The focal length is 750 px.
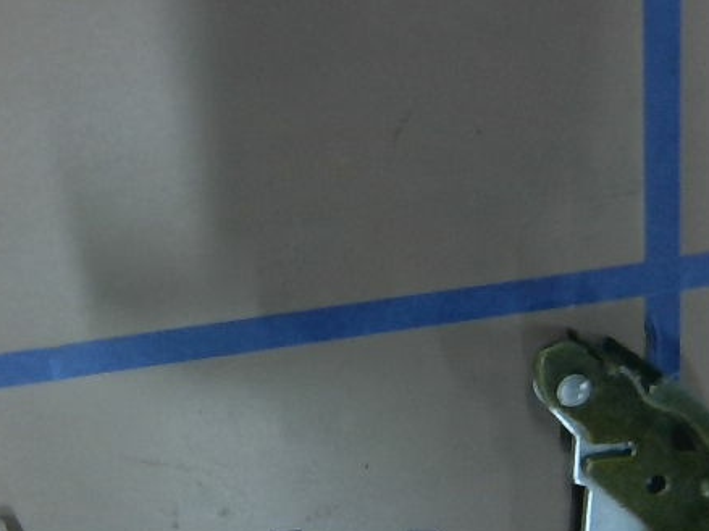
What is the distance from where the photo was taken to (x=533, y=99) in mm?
201

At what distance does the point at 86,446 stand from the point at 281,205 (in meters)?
0.088

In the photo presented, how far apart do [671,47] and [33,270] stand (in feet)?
0.575

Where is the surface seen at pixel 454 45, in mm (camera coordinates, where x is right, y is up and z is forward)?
(25, 55, 194)

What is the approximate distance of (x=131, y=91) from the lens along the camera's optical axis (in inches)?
7.28

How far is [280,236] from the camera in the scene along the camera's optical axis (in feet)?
0.653

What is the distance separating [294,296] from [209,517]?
7.3cm

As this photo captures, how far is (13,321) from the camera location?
0.635 feet

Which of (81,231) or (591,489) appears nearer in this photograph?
(81,231)

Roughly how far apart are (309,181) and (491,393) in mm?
81

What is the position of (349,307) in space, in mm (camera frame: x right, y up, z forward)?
(-1, -12, 207)

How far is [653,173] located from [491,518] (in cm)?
11.1

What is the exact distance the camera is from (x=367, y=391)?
0.700 ft

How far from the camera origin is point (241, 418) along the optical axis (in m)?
0.210

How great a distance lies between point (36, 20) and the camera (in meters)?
0.178

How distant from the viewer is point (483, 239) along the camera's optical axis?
0.208 metres

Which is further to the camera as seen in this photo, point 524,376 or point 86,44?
point 524,376

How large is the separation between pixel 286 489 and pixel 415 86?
119 mm

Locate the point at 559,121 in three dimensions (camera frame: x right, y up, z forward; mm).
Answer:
(53, 37, 203)

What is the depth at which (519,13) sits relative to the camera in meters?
0.195

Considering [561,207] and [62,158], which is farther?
[561,207]
